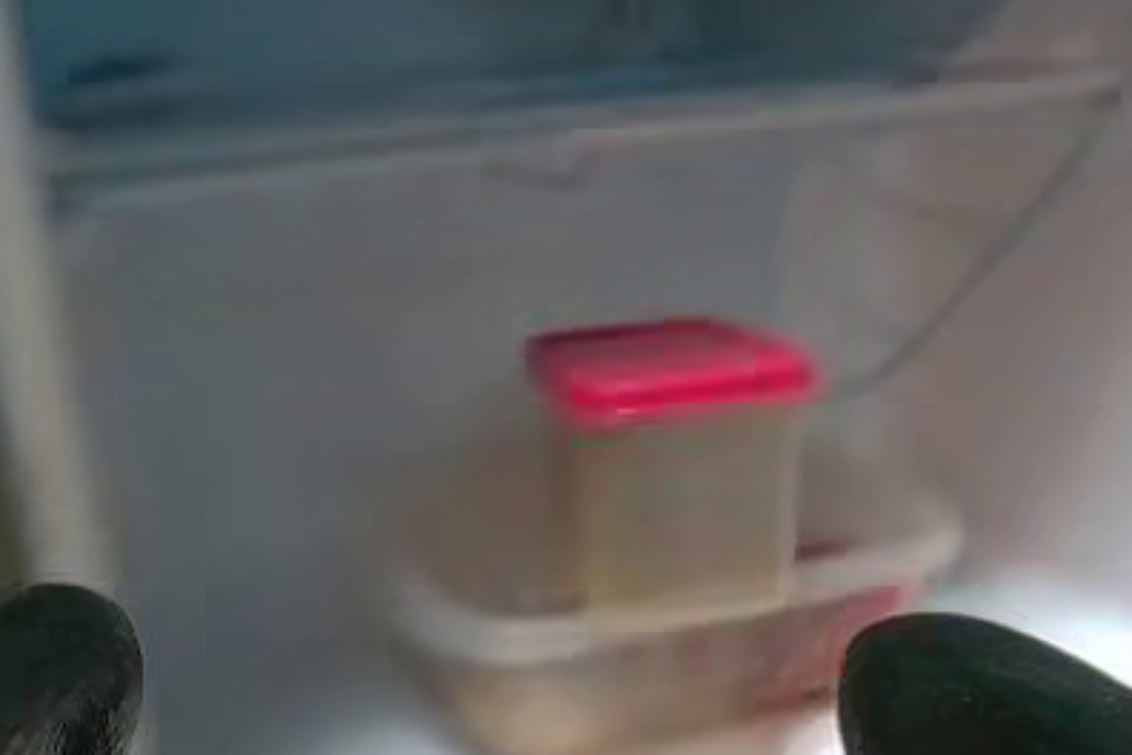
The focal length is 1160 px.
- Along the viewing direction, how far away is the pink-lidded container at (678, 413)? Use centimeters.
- 29.6 cm
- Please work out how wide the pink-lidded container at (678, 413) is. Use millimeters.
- 64 mm
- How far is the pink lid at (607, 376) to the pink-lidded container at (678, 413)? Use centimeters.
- 2.2 cm
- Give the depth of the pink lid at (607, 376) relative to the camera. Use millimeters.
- 305 mm
